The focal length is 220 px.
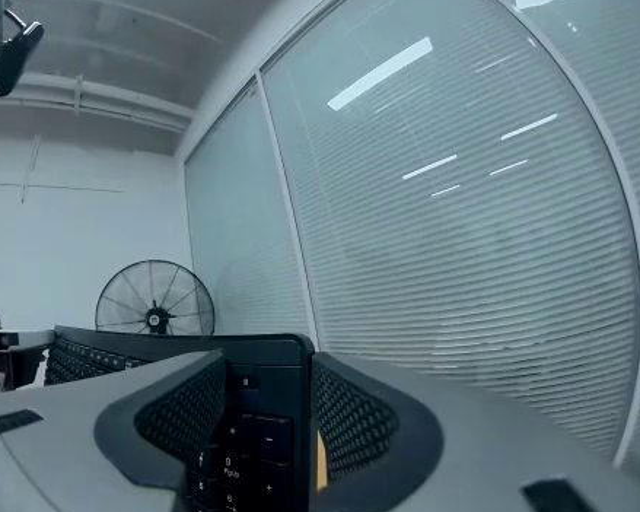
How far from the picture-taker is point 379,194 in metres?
0.733

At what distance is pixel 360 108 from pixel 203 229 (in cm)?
126.4

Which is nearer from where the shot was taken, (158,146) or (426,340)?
(426,340)

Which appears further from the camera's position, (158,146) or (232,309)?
(158,146)

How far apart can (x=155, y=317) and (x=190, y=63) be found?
2.318m

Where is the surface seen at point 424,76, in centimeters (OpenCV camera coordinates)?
(38.3, -58.6, 60.0)

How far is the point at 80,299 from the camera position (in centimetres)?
93.3

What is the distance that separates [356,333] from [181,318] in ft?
3.548

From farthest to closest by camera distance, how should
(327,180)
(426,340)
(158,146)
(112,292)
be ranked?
(158,146), (112,292), (327,180), (426,340)

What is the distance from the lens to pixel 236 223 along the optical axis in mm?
1189

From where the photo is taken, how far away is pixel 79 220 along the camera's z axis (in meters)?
0.992

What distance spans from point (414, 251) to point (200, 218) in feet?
4.646

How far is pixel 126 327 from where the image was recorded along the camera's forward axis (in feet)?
3.354

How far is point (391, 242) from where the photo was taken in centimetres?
71.9

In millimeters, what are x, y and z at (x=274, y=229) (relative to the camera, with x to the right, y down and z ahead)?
(-210, -123, 1014)

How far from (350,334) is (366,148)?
0.674 metres

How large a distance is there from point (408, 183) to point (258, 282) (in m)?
0.806

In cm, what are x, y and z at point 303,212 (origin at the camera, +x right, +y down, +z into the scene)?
(-6.4, -18.3, 91.3)

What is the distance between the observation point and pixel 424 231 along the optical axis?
0.659 m

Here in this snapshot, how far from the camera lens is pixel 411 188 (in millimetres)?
673

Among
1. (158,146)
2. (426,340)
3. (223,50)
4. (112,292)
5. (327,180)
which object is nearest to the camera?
(426,340)

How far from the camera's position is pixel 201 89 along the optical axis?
146.2 cm
